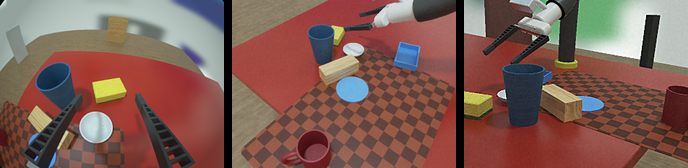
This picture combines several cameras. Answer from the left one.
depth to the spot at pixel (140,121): 22 centimetres.
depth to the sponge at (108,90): 23 centimetres.
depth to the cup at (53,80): 19 centimetres.
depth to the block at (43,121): 14 centimetres.
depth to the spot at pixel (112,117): 22 centimetres.
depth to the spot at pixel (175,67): 45 centimetres.
